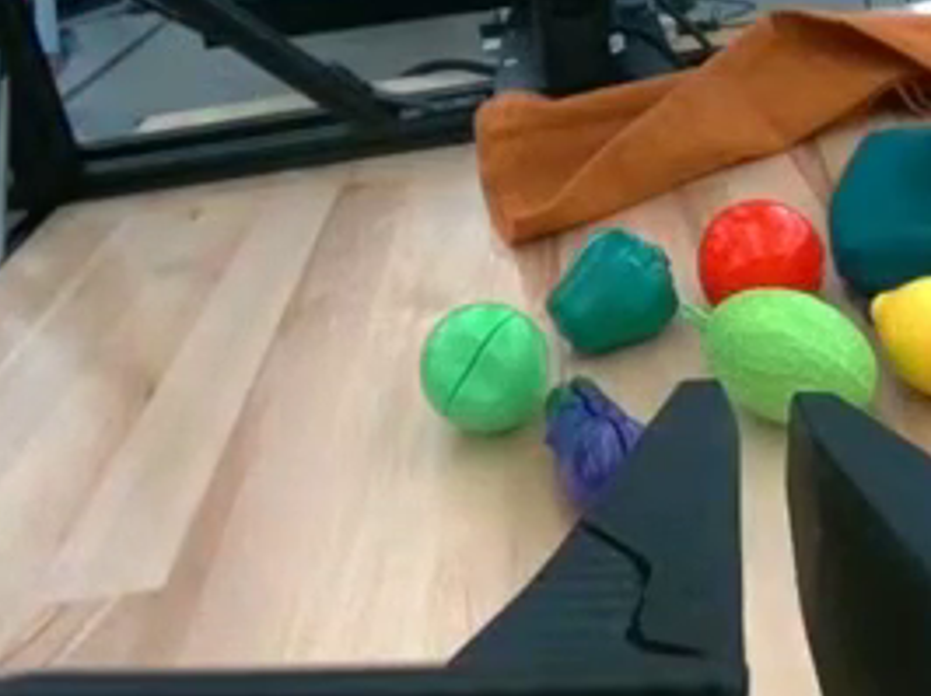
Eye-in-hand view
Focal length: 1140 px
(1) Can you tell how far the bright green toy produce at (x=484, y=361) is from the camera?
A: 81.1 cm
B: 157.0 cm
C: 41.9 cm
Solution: C
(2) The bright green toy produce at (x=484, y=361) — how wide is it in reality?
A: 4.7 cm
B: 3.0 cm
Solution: A
